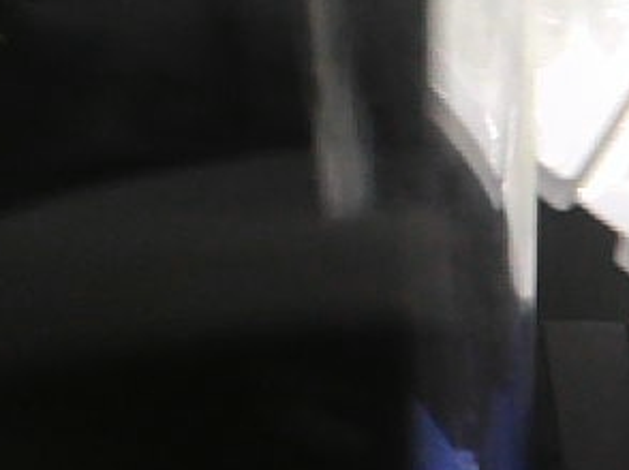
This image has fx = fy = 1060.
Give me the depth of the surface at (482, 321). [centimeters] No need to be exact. 9
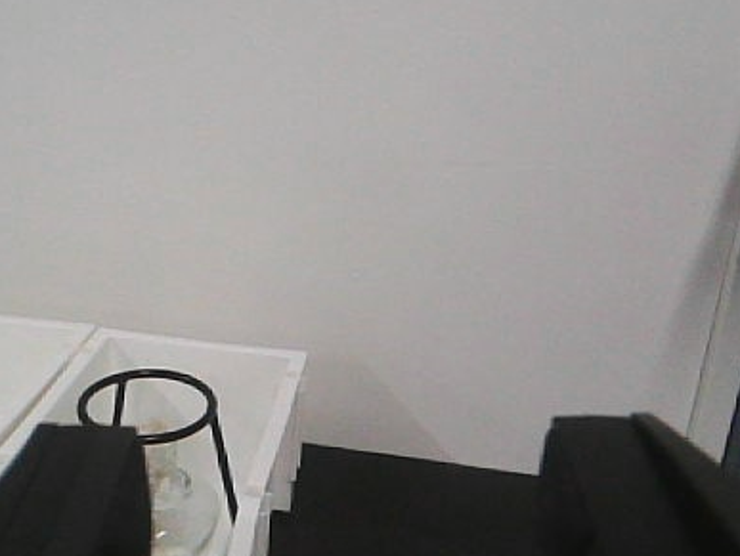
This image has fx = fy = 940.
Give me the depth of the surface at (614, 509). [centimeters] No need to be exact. 10
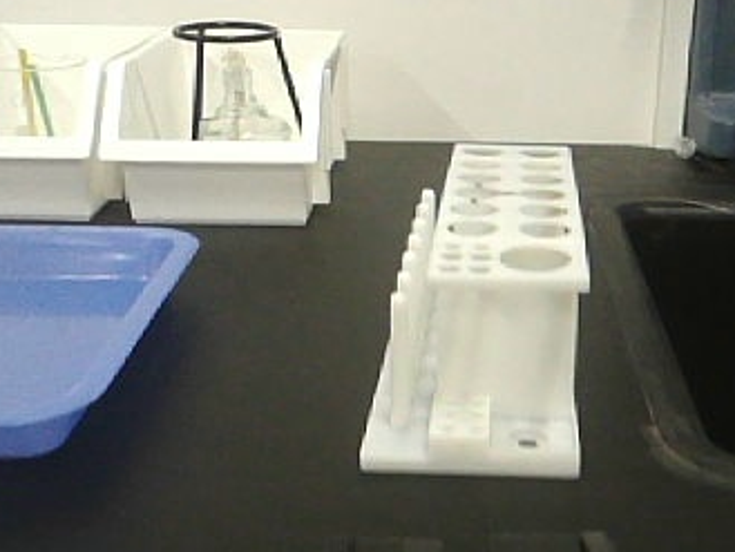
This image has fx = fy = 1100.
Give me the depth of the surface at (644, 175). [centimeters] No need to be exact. 95
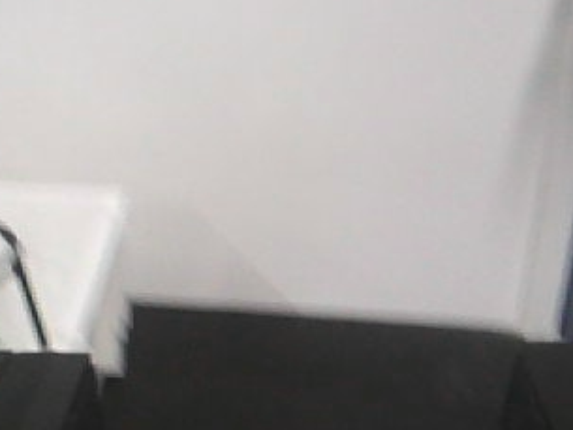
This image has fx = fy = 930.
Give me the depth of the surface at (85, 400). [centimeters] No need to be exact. 11
